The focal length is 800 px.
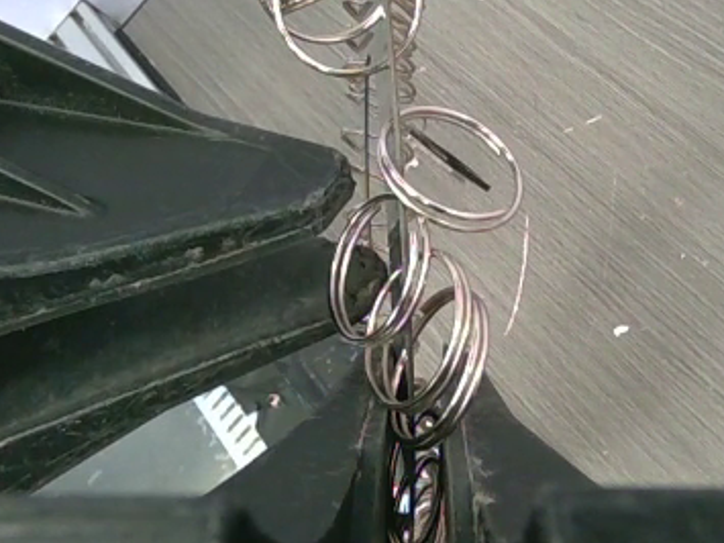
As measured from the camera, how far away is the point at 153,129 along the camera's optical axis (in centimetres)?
13.5

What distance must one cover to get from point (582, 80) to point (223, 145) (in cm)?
43.5

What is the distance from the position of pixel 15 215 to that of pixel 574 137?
43.6 centimetres

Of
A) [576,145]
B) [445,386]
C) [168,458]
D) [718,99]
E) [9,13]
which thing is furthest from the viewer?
[9,13]

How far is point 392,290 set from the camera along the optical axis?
0.405 feet

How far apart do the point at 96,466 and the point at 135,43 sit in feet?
1.200

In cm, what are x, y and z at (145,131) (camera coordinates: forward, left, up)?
(13.5, 3.5, 2.3)

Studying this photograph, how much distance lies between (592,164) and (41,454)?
42.7 cm

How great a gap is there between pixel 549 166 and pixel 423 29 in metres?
0.151

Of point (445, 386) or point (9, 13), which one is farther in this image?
point (9, 13)

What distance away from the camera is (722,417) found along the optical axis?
43.0 centimetres

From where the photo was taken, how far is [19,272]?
111 mm

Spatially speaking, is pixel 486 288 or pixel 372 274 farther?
pixel 486 288

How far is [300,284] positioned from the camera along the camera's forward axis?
0.136 metres

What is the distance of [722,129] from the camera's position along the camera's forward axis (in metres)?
0.465

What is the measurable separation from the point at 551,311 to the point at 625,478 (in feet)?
0.356

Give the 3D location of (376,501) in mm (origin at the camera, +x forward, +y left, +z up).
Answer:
(89, -2, -25)

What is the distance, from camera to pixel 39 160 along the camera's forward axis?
0.133 m

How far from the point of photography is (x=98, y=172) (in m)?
0.128

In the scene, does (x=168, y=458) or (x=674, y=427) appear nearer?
(x=674, y=427)

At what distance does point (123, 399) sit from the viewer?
0.429ft

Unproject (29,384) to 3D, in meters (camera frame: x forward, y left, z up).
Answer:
(0.136, 0.054, -0.019)

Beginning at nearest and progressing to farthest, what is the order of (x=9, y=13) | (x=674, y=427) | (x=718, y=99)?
(x=674, y=427)
(x=718, y=99)
(x=9, y=13)
